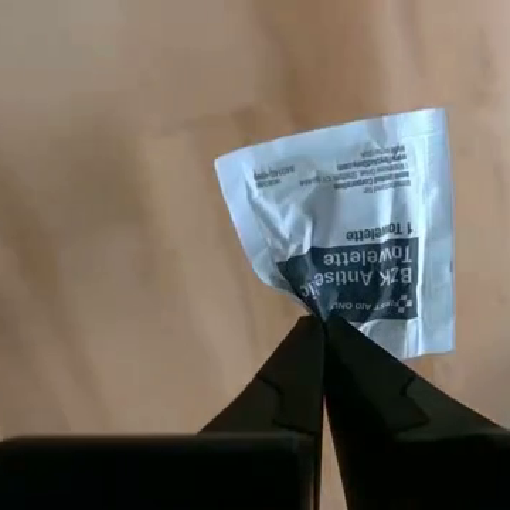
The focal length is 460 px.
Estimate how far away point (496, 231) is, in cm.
16.7
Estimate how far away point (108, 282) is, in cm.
14.1
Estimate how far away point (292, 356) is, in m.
0.082
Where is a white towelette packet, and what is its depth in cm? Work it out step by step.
Position in the image: (339, 193)
Edge pixels: (251, 261), (453, 227)
Size in the image = √((453 - 251)² + (261 - 227)²) = 205 px
True size ≈ 4.6 cm
Depth = focal length · true size / size in the image = 460 · 4.6 / 205 = 10.3 cm
